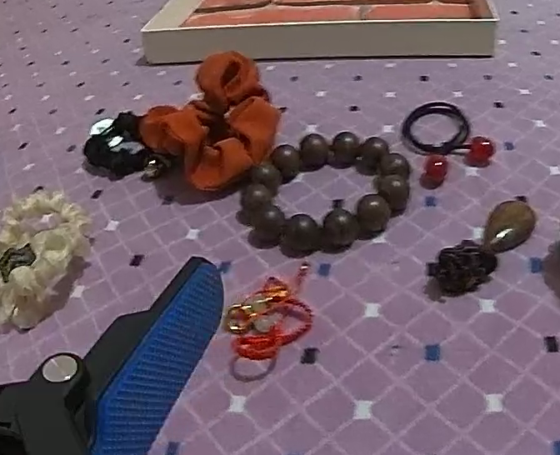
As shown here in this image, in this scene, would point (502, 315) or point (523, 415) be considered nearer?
point (523, 415)

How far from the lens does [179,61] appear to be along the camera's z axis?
0.472 m

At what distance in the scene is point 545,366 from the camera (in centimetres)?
20.0

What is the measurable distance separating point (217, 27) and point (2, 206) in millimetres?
245

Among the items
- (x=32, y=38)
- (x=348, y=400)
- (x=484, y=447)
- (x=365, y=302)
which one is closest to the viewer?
(x=484, y=447)

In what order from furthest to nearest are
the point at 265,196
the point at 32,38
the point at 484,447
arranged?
the point at 32,38
the point at 265,196
the point at 484,447

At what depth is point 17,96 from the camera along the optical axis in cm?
46.8

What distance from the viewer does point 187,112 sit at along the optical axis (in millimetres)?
303

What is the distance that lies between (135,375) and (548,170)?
0.920ft

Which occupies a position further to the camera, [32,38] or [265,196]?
[32,38]

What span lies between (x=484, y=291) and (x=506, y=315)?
17 mm

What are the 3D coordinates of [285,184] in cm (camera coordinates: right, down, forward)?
(0.3, -2.6, 31.9)

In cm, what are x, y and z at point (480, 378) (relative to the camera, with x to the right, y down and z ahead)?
(8.1, 6.8, 20.5)

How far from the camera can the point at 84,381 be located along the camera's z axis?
0.081m

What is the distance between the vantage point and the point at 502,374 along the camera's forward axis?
0.667 feet

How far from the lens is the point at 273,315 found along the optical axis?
0.816 ft

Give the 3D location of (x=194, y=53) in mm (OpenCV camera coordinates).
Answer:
(-85, -156, 462)

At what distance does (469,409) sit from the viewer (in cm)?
19.7

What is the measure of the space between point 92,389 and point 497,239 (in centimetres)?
22.0

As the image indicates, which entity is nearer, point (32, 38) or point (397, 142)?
point (397, 142)

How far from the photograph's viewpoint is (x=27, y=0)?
0.743 m

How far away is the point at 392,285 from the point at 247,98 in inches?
6.13

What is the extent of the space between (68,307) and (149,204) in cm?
8.7
